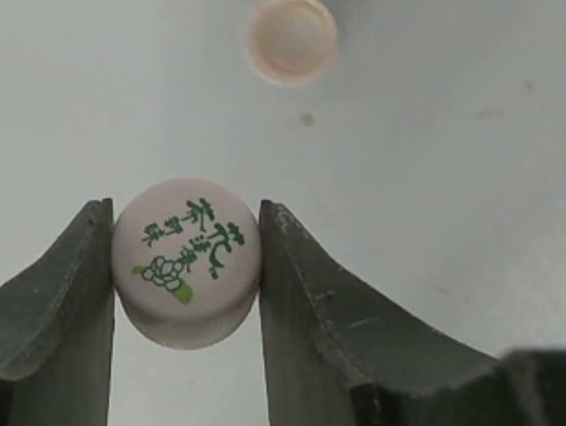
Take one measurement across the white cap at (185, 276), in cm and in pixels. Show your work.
True size: about 3.1 cm
Endpoints: (185, 180), (185, 349)
Size in the image = 349 - 180 = 169 px
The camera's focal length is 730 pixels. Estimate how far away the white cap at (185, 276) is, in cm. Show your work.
Depth = focal length * true size / size in the image = 730 * 3.1 / 169 = 13.4 cm
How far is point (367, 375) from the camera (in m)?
0.065
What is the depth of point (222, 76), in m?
0.262
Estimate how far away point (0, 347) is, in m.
0.078
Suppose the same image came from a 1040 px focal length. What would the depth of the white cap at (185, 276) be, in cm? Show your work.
Depth = focal length * true size / size in the image = 1040 * 3.1 / 169 = 19.1 cm
